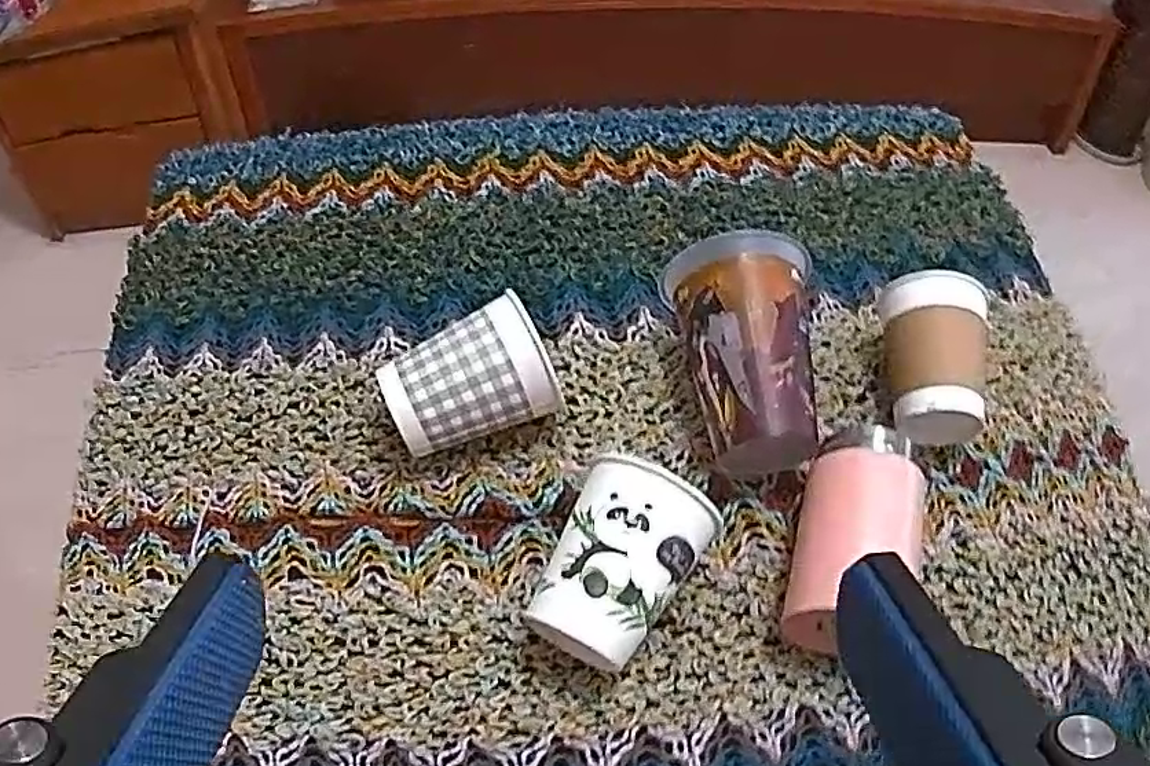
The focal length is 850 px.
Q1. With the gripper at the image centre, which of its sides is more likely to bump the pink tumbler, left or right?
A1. Right

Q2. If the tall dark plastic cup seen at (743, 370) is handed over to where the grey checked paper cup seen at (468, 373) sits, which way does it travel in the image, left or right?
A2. Left

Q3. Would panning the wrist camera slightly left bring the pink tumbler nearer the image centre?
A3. No

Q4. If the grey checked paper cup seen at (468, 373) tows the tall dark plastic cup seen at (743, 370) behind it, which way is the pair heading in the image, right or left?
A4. Left

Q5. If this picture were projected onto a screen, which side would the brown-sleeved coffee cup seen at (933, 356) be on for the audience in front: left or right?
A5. Right

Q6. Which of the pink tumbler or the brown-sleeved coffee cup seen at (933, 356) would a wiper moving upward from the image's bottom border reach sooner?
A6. The pink tumbler

